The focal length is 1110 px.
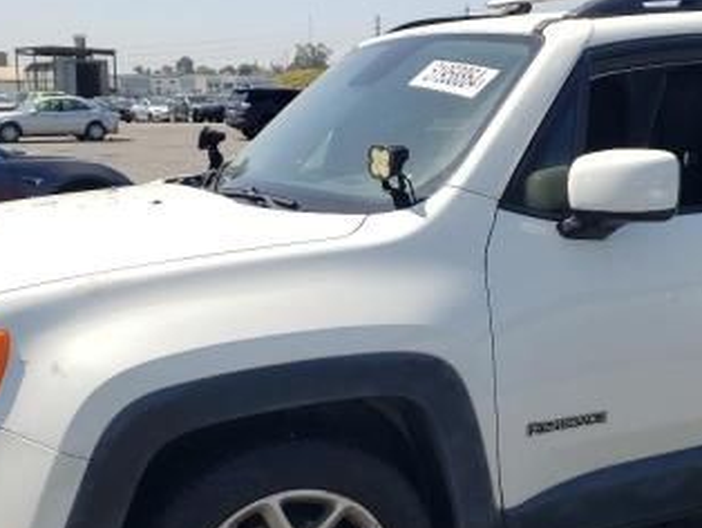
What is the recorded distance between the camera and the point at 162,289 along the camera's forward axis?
8.85ft

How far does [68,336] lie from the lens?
8.58 feet

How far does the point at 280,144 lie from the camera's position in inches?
154

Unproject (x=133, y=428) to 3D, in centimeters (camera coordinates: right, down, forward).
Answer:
(-49, 37, 256)

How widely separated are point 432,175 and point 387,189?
135 millimetres

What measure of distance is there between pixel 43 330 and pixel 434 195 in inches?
41.8

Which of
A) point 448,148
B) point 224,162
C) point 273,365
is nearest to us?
point 273,365

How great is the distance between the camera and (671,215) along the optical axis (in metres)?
3.02

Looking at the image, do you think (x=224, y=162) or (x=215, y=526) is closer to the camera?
(x=215, y=526)

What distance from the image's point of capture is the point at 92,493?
8.41ft

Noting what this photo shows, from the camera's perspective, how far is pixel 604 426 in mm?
3074

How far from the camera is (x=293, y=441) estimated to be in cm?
279

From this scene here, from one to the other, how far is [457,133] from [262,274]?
0.78 m

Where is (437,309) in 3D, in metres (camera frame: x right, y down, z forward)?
(0.22, 0.12, 2.85)

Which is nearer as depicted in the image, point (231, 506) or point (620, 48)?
point (231, 506)

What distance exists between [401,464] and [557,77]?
1.18 metres

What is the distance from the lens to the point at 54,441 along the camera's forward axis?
2538 mm

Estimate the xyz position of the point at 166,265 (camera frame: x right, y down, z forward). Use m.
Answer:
(-0.44, 0.00, 2.76)

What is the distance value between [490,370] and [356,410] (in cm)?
37

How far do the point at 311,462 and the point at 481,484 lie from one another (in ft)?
1.60

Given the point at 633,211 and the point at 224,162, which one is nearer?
the point at 633,211

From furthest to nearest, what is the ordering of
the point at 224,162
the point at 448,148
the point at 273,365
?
1. the point at 224,162
2. the point at 448,148
3. the point at 273,365

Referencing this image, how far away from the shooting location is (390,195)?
3.10 meters
